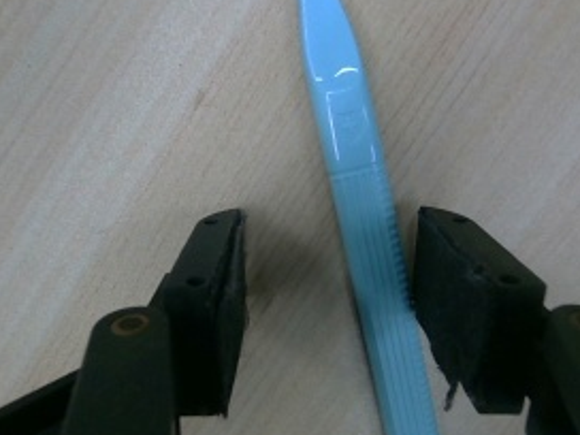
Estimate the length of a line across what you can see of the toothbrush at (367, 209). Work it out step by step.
Real size ≈ 1.3 cm
Endpoints: (337, 216), (391, 205)
Size in the image = √((391 − 337)² + (216 − 205)²) = 55 px
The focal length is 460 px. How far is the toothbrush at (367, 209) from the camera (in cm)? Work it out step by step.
Distance from the camera = focal length × real size ÷ size in the image = 460 × 1.3 ÷ 55 = 10.9 cm
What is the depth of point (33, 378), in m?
0.12
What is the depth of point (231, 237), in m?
0.09
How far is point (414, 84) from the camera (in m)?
0.11
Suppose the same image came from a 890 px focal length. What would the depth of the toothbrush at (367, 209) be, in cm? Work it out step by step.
Distance from the camera = focal length × real size ÷ size in the image = 890 × 1.3 ÷ 55 = 21.0 cm
